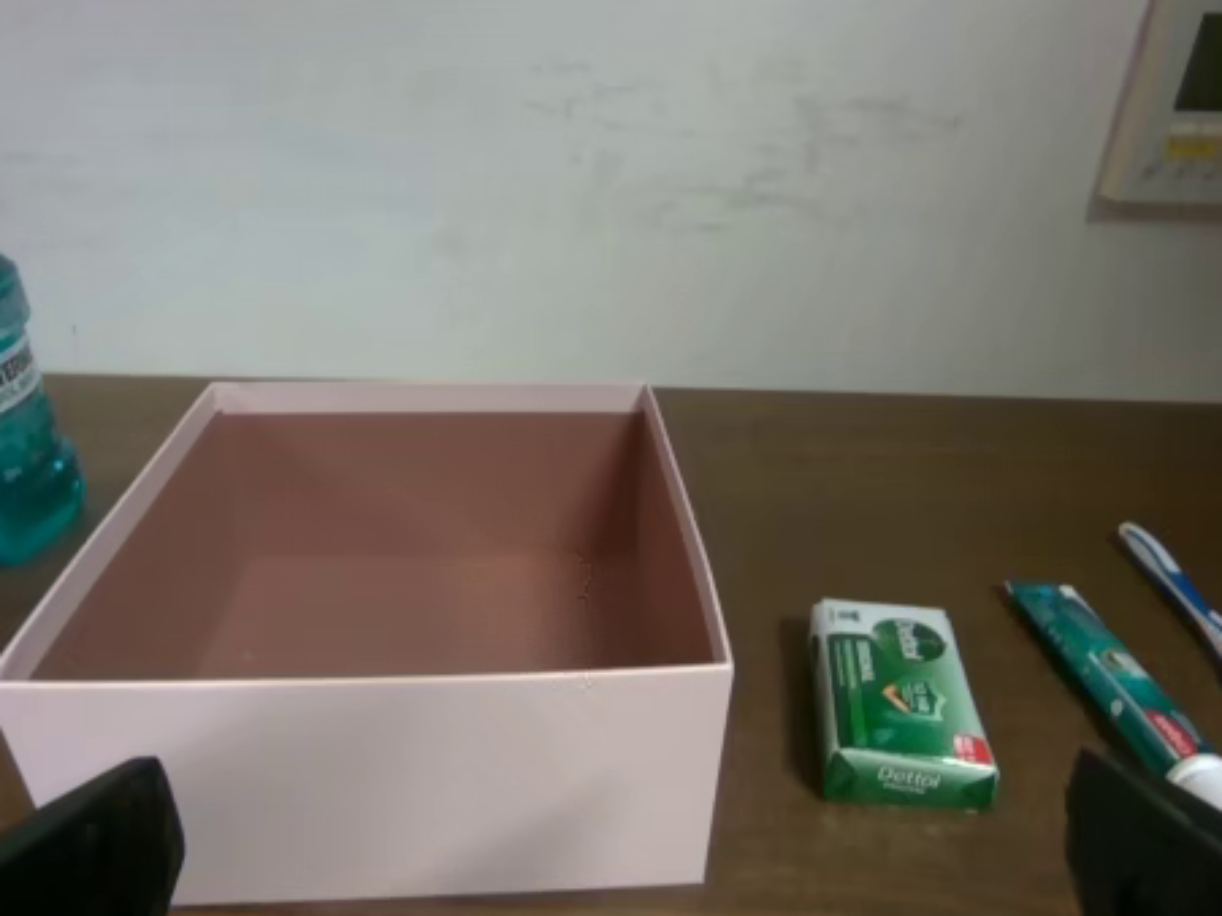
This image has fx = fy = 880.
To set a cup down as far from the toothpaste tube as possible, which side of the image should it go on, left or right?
left

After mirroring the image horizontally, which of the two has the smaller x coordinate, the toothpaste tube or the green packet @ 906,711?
the toothpaste tube

